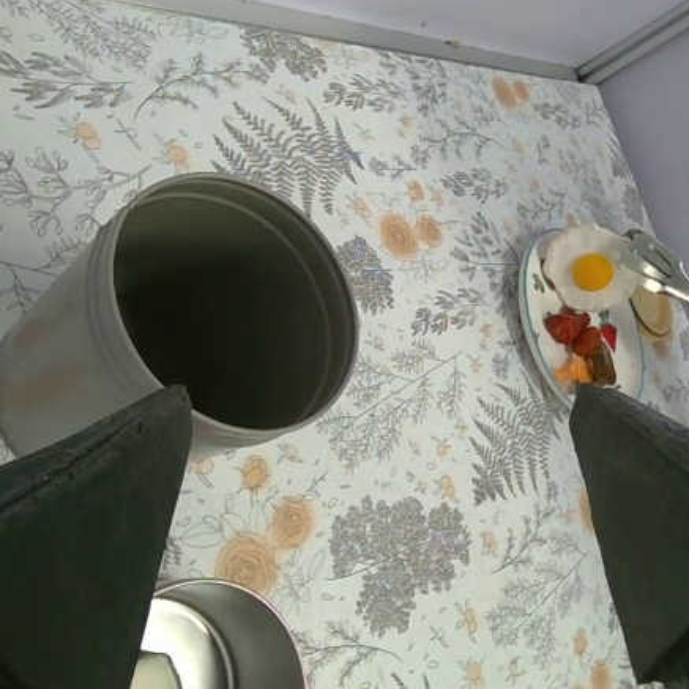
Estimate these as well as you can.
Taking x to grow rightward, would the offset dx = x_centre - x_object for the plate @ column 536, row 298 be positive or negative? Negative
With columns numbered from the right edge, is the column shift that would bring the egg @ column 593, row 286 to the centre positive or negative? Positive
